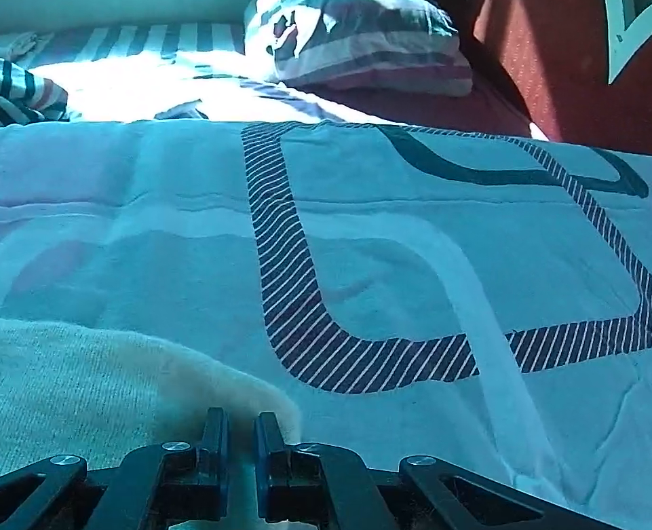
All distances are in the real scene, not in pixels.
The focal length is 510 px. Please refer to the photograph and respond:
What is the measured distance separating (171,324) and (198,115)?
0.839m

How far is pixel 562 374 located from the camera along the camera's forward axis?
0.211 metres

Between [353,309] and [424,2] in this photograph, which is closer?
[353,309]

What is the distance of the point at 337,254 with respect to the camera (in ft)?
0.831

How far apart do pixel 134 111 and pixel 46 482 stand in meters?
0.995

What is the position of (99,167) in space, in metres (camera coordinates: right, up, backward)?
(-0.138, 0.063, -0.287)

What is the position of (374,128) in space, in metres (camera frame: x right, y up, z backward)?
(0.039, 0.104, -0.379)

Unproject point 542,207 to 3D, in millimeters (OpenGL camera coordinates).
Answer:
(148, 40, -322)

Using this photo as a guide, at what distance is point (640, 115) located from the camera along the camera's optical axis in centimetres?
81.6

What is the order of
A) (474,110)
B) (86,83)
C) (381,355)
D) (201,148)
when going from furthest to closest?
(474,110) → (86,83) → (201,148) → (381,355)

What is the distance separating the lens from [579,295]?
256mm

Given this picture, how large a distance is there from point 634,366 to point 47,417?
0.840 ft

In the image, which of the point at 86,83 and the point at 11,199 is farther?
the point at 86,83

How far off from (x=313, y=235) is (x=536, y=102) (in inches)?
43.60

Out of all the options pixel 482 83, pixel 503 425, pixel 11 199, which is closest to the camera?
pixel 503 425

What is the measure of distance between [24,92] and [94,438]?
32.26 inches

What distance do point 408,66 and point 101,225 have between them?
1.048 meters

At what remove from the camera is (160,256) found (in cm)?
23.3

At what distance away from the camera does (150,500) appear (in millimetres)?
70

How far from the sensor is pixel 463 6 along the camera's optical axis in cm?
139.8

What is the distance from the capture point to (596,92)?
3.067 ft

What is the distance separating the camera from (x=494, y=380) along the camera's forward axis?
8.04 inches
